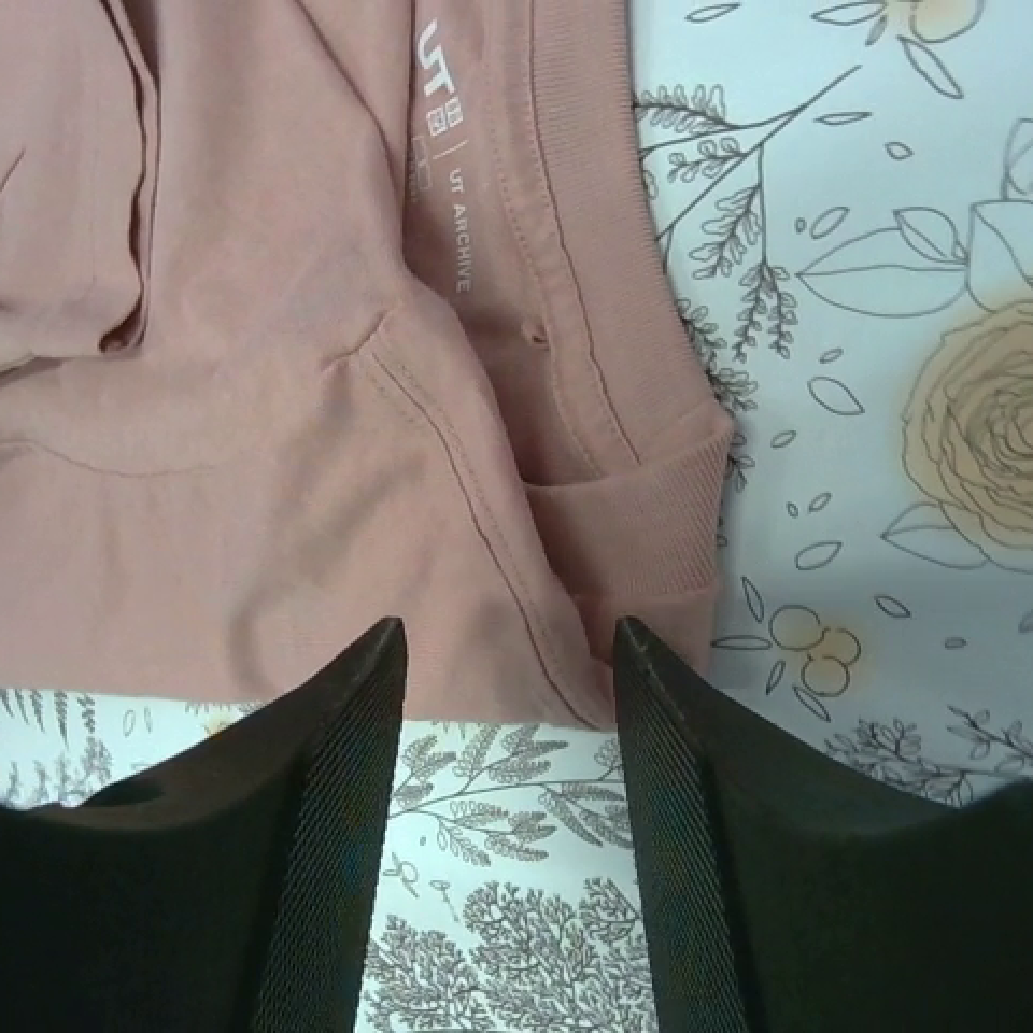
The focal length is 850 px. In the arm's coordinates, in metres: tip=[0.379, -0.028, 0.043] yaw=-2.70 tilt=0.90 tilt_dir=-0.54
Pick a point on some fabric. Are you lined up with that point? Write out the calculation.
Fabric: at (468, 446)
Spot straight below the gripper: (540, 621)
Gap right in the picture ≈ -0.015 m
Gap up in the picture ≈ 0.032 m
Picture right, in the arm's axes = (cos(yaw), sin(yaw)) = (cos(-2.70), sin(-2.70)) = (-0.904, -0.427)
Picture up, in the arm's axes = (-sin(yaw), cos(yaw)) = (0.427, -0.904)
Move = gap right × picture right + gap up × picture up = -0.015 × (-0.904, -0.427) + 0.032 × (0.427, -0.904) = (0.027, -0.023) m
Goal = tip + move = (0.379, -0.028) + (0.027, -0.023) = (0.406, -0.051) m
Distance to move = √(0.027² + (-0.023)²) = 0.035 m
Lined up (within 0.02 m)? 0.035 ≥ 0.02, so no
